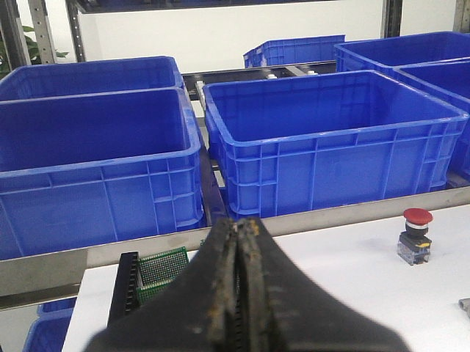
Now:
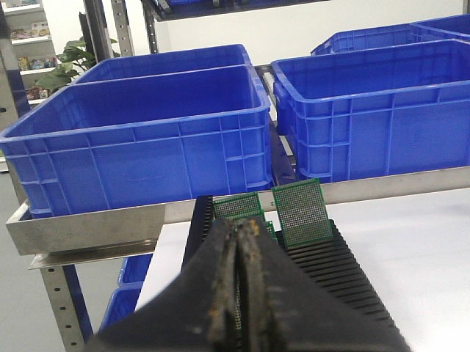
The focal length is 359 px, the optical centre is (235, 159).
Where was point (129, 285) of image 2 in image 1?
[51, 314]
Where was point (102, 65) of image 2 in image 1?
[15, 75]
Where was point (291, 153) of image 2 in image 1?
[222, 184]
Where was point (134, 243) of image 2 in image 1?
[53, 288]
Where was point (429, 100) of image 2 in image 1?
[349, 142]
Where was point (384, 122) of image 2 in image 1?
[308, 162]
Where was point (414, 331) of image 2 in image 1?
out of view
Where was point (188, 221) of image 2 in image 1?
[114, 265]
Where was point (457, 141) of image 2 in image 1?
[372, 178]
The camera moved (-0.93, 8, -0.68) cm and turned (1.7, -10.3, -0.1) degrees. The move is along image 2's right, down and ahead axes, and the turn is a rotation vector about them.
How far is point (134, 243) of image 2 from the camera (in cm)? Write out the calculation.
Same point in image 1: (53, 288)
Lens distortion: small
With the camera's turn undone = (53, 288) rotated by (-1.7, 10.3, 0.1) degrees = (126, 290)
Parallax in y = 290 - 243 = 47 px
Pixels from centre = 290 - 159 = 131 px
Depth = (focal length * move down - pixels from centre * move ahead) / parallax = (359 * 8 - 131 * (-0.68)) / 47 = (2872 - (-89.08)) / 47 = 2961.08 / 47 = 63.0 cm
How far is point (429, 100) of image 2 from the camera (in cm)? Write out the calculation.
Same point in image 1: (349, 142)
Lens distortion: small
With the camera's turn undone = (349, 142) rotated by (-1.7, 10.3, 0.1) degrees = (425, 152)
Parallax in y = 152 - 100 = 52 px
Pixels from centre = 152 - 159 = -7 px
Depth = (focal length * move down - pixels from centre * move ahead) / parallax = (359 * 8 - (-7) * (-0.68)) / 52 = (2872 - 4.76) / 52 = 2867.24 / 52 = 55.1 cm
